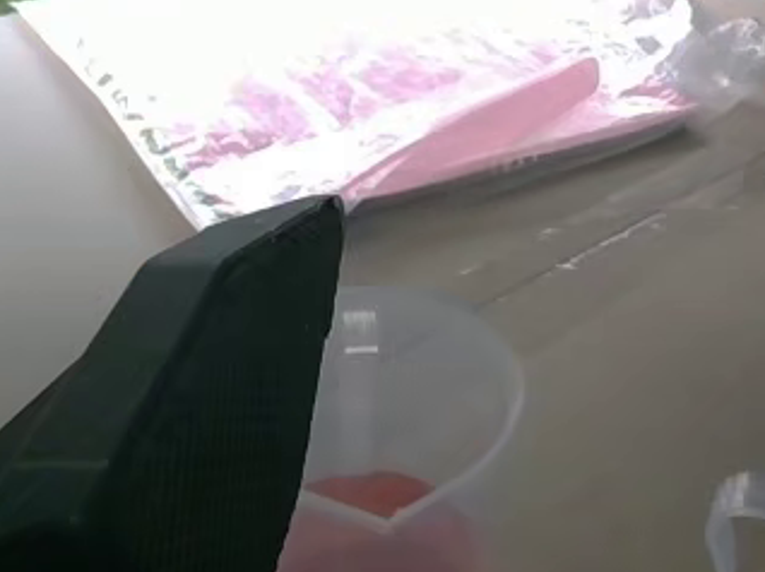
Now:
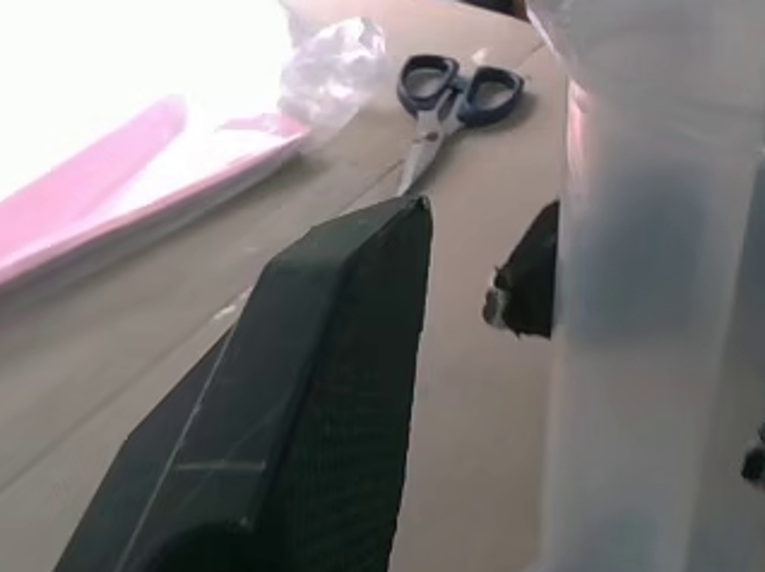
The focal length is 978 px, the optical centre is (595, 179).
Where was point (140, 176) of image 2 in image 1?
[563, 118]
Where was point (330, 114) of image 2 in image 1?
[715, 98]
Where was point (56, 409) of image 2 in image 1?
[485, 286]
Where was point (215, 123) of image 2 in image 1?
[620, 88]
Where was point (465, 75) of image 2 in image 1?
out of view
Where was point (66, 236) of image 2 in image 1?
[501, 157]
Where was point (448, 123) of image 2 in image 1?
out of view
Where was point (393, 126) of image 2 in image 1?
out of view
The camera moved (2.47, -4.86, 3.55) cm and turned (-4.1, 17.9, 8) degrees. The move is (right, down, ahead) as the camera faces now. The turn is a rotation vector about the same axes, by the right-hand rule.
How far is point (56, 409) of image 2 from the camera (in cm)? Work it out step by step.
In image 1: (485, 286)
Lens distortion: small
Without the rotation = (485, 286) rotated by (4.1, -17.9, -8) degrees = (169, 260)
Shift in y = 260 - 409 = -149 px
Pixels from centre = 260 - 179 = 81 px
Depth = (focal length × move down - pixels from centre × move ahead) / shift = (978 × (-4.86) - 81 × 3.55) / (-149) = (-4753.08 - 287.55) / (-149) = -5040.63 / (-149) = 33.8 cm
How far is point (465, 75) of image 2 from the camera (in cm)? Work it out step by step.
In image 1: out of view, so can't triangulate
Depth by eye ≈ 60.8 cm
